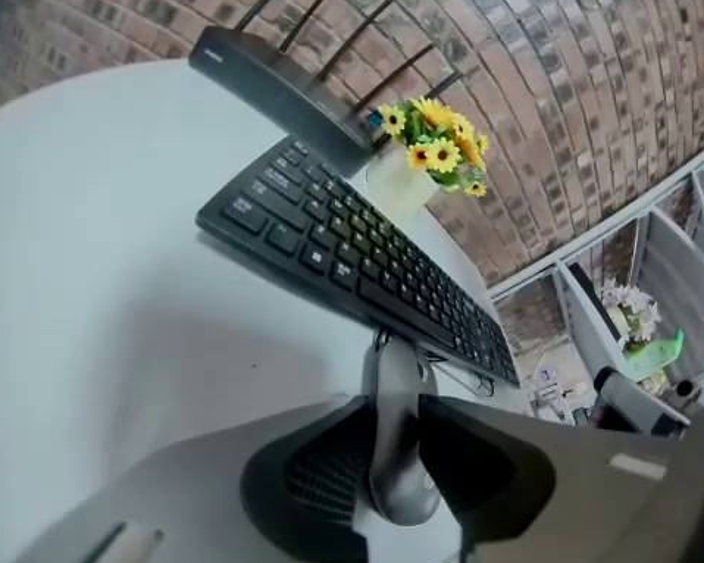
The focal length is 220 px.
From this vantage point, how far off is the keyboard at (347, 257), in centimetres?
Around 13.5 centimetres
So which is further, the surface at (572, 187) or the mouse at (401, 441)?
The surface at (572, 187)
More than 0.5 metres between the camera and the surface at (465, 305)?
No
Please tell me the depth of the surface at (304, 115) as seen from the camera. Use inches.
Around 8.2 inches
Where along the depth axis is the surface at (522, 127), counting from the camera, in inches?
Around 13.9 inches
